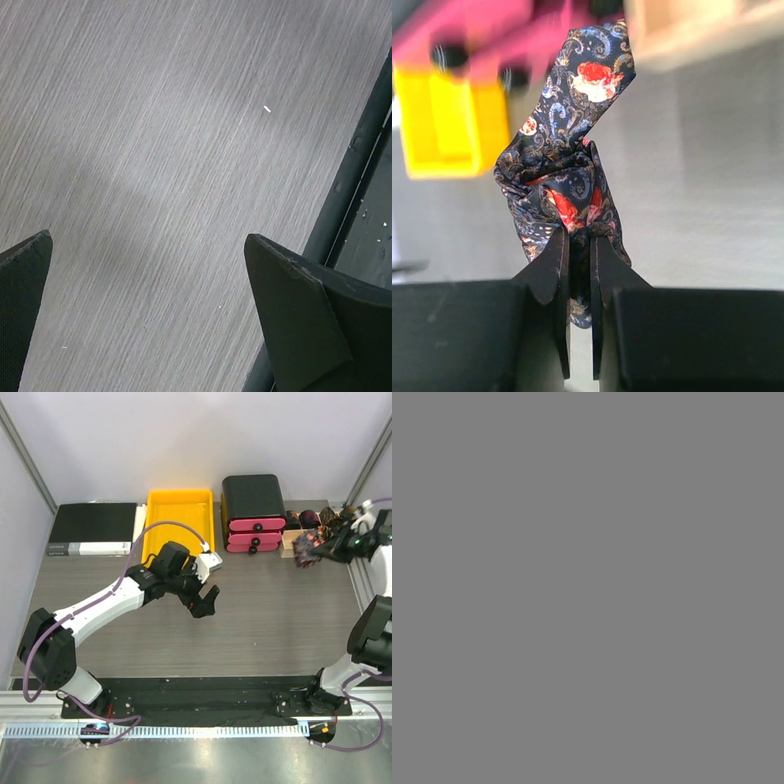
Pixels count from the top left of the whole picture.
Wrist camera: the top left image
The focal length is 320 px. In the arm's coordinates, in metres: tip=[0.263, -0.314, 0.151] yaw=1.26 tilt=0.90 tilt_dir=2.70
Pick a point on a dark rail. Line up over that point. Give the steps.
Dark rail: at (370, 155)
Going straight down, the gripper lands at: (127, 220)
Error right in the image ≈ 0.258 m
Error up in the image ≈ 0.065 m
Image right, in the arm's axes = (cos(yaw), sin(yaw)) = (cos(1.26), sin(1.26)) = (0.306, 0.952)
Image up, in the arm's axes = (-sin(yaw), cos(yaw)) = (-0.952, 0.306)
Move = error right × image right + error up × image up = 0.258 × (0.306, 0.952) + 0.065 × (-0.952, 0.306) = (0.017, 0.266) m
New position = tip + move = (0.263, -0.314) + (0.017, 0.266) = (0.280, -0.048) m
Length of the move = √(0.017² + 0.266²) = 0.267 m
Lined up already (within 0.02 m)? 0.267 ≥ 0.02, so no
